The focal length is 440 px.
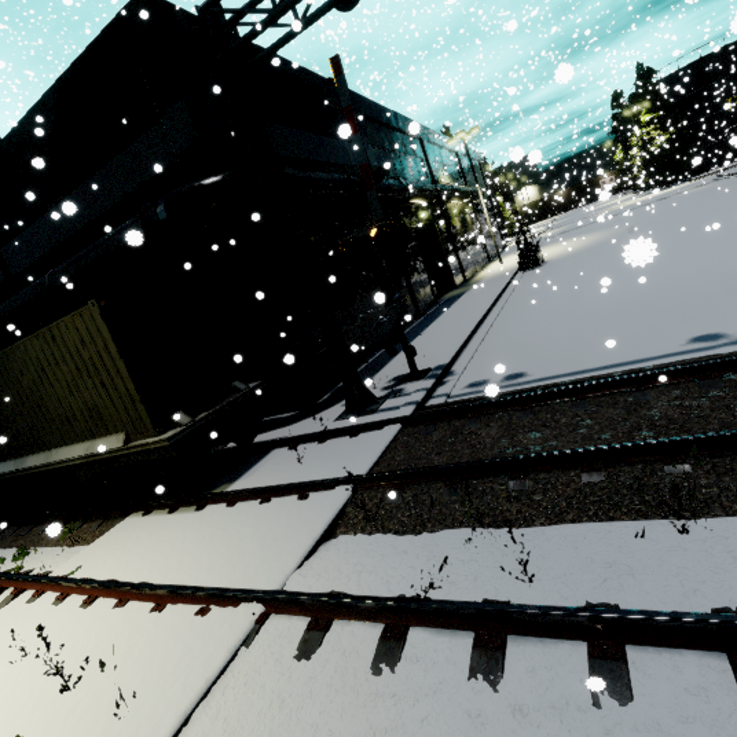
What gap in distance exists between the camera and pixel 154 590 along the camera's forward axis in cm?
543

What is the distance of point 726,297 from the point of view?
9766mm

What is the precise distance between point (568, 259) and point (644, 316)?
15947 mm

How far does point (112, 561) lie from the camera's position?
7.03m

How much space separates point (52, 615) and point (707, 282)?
15.0 metres

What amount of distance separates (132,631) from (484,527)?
13.8 feet

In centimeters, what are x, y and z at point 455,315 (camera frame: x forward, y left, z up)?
(1842, -358, 221)

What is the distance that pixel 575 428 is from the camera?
20.7ft

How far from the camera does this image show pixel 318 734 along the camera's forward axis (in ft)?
10.5

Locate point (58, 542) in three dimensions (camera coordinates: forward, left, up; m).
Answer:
(9.21, 6.68, -3.73)

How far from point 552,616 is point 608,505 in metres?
1.83

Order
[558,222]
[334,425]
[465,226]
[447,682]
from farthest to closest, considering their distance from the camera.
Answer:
[558,222], [465,226], [334,425], [447,682]

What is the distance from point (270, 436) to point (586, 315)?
29.8 ft

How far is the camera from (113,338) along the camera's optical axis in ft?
24.5

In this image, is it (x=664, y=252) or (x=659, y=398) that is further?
(x=664, y=252)

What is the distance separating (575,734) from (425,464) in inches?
161

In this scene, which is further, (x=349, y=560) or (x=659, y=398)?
(x=659, y=398)

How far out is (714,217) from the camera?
2063cm

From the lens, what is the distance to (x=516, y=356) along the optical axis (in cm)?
1096

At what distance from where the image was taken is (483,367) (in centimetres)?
1104

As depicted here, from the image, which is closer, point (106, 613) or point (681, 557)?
point (681, 557)

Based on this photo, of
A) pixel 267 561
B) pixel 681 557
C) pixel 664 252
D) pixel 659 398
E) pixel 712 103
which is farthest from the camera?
pixel 712 103

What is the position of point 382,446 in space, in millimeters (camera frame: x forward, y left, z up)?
(7673, -230, -1340)
